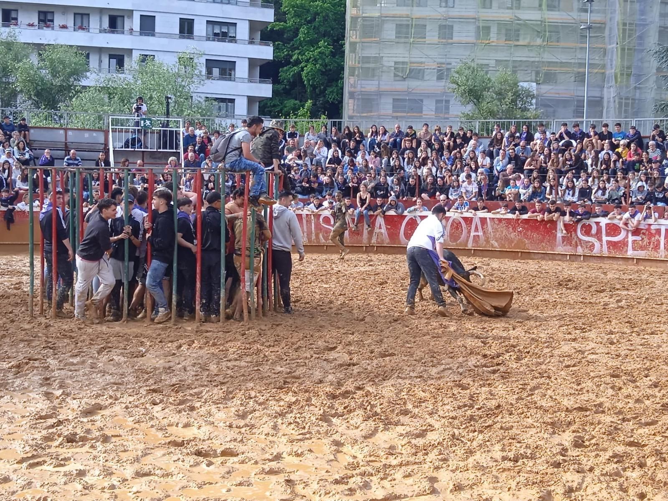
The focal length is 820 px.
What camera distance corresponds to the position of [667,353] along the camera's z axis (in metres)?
9.84

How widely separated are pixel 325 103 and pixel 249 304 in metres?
44.3

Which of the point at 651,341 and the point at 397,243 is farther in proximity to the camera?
the point at 397,243

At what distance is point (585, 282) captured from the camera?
53.0 ft

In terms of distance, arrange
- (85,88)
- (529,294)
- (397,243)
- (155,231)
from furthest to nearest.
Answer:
(85,88)
(397,243)
(529,294)
(155,231)

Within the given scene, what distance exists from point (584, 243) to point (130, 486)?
55.6 ft

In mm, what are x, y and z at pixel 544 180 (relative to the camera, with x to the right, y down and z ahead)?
(5898, -1958, 22984)

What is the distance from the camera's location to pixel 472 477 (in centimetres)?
587

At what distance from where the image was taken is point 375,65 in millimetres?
35844

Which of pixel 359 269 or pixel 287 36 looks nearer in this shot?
pixel 359 269

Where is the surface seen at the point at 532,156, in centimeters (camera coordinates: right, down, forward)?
(575, -272, 2373)

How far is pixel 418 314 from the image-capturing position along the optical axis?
1234 cm

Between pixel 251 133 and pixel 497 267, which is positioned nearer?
pixel 251 133

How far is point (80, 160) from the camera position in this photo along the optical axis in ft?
81.9

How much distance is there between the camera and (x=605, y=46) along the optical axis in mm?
35781

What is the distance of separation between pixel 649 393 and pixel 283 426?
3678mm

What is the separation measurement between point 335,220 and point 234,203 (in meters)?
9.05

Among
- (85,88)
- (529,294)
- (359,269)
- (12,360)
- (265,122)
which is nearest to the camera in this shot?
(12,360)

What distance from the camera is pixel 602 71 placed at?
1419 inches

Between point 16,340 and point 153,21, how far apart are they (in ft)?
152

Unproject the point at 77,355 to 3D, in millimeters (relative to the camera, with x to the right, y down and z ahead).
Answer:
(-2908, 1188, 9289)

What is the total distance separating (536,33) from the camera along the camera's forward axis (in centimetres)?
3584

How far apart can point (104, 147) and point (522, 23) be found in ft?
62.9
